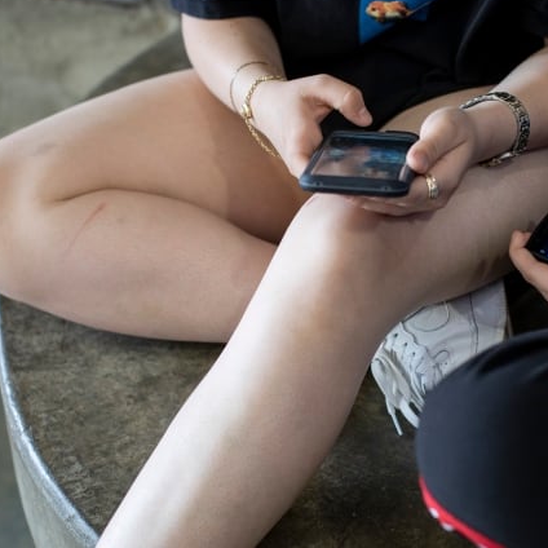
Is it more than 2.7 meters from the camera to the white sneaker? Reply YES or NO.
Answer: NO
dist the white sneaker seen at (436,347) to the gold bracelet seen at (250,114)?
Answer: 0.26 meters
In this picture, how far from the camera is the silver beaded bracelet seen at (518,123)?
Answer: 1.29 meters
Compute the depth of the gold bracelet seen at (250,114) in camera coordinates.
Answer: 1.37 meters
What's the distance from my viewpoint to the point at (129,274)?
Answer: 1.38 meters
Between the point at (186,169) and the point at (359,290), which is at greater depth?
Answer: The point at (186,169)
what depth is the point at (425,357) at
Answer: 1.34 meters
